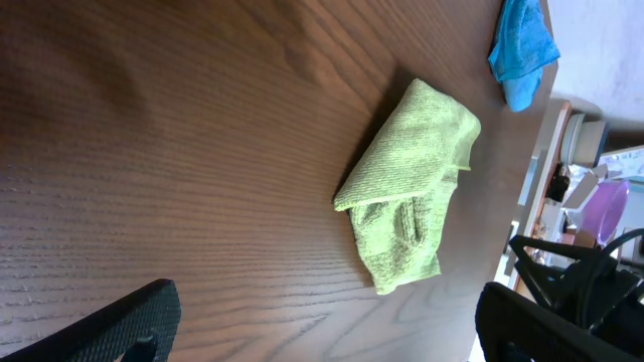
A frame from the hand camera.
how far from the green cloth at 394,194 are the gripper tips right now
Answer:
19.3 centimetres.
